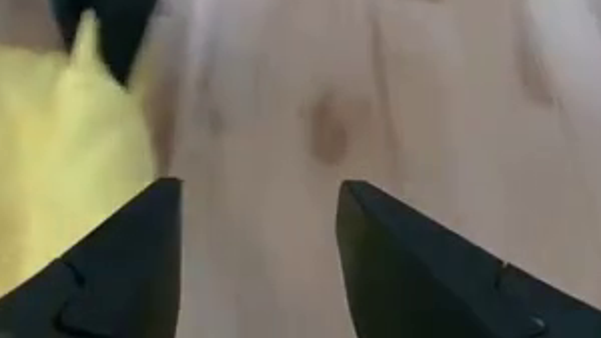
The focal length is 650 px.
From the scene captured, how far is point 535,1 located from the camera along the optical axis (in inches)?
14.21

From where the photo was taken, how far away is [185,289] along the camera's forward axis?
0.219 meters

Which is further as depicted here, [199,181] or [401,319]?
[199,181]

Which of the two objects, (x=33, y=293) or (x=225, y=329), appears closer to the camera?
(x=33, y=293)

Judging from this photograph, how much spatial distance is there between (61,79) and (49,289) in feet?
0.659

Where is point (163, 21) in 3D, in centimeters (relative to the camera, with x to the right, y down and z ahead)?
(-6.2, -6.7, 28.3)

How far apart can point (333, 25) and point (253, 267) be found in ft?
0.440

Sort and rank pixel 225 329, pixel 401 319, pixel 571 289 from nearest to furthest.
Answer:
pixel 401 319 < pixel 225 329 < pixel 571 289

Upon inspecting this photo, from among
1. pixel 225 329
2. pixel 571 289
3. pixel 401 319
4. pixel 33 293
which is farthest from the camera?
pixel 571 289

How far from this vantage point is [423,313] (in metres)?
0.080

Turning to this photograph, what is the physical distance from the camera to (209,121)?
0.260 m

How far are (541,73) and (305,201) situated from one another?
150 millimetres

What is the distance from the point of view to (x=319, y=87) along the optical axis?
0.285 meters

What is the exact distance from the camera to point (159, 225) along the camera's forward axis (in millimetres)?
85

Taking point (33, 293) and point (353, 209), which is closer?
point (33, 293)

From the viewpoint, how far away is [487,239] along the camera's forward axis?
26.5cm

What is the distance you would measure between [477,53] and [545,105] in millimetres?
39

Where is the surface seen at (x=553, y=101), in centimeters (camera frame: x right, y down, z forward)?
(11.7, -3.3, 31.9)

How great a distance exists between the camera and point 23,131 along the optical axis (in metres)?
0.233

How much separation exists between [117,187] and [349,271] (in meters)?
0.145

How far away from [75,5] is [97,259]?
205 mm

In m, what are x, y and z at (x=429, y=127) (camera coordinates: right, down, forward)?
(0.055, -0.019, 0.290)

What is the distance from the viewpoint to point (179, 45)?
27.7 centimetres
